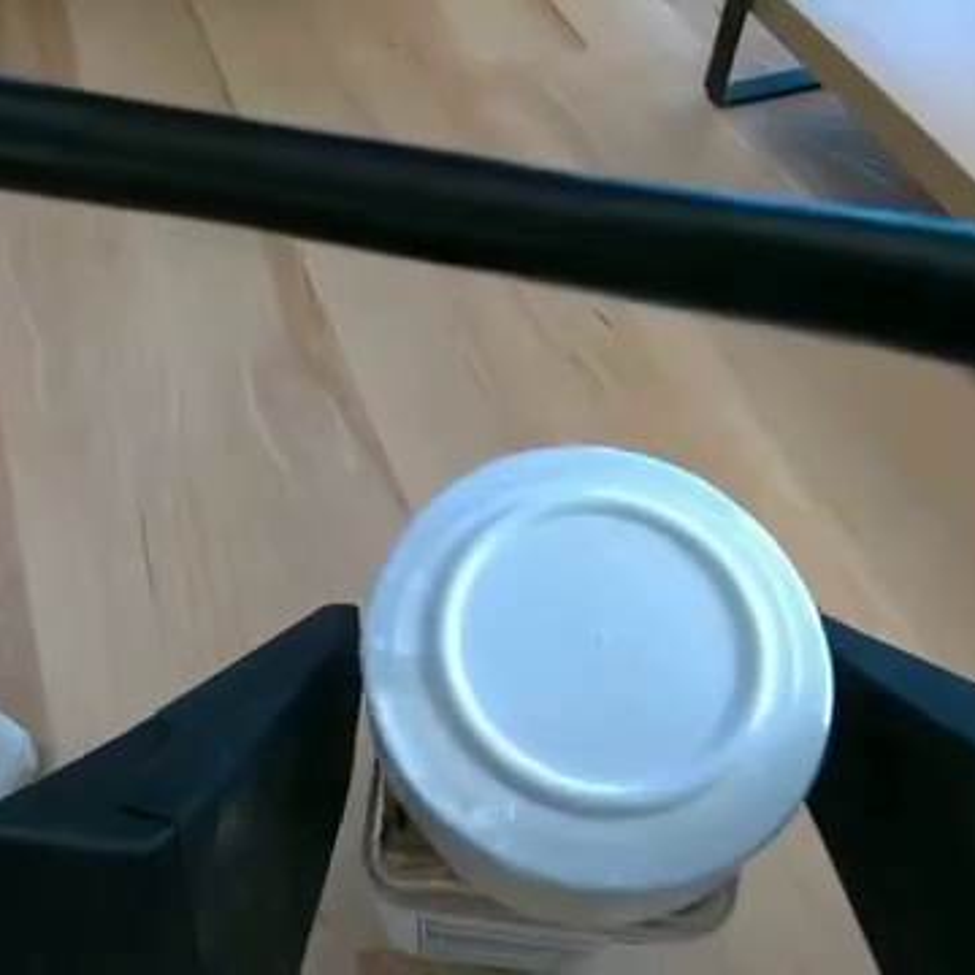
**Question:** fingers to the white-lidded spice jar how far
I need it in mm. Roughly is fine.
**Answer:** 29 mm

